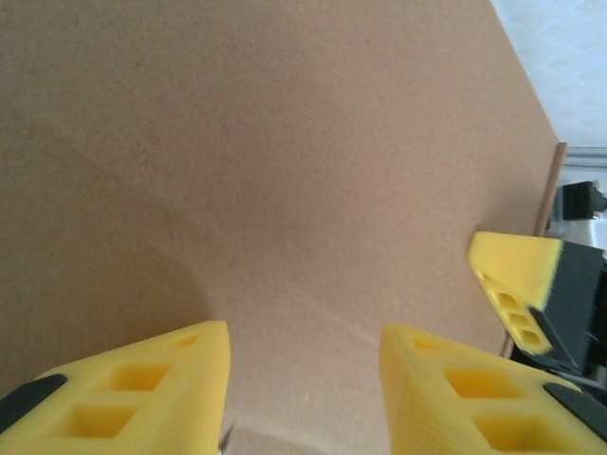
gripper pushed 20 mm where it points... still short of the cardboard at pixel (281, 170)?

Yes.

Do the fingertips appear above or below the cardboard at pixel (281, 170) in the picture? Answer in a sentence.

In the picture, the fingertips are below the cardboard at pixel (281, 170).

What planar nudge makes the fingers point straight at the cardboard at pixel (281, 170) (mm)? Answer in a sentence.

It needs 8 mm to the left and 34 mm up.

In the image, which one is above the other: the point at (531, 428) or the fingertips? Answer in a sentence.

The fingertips appear above the point at (531, 428) in the image.

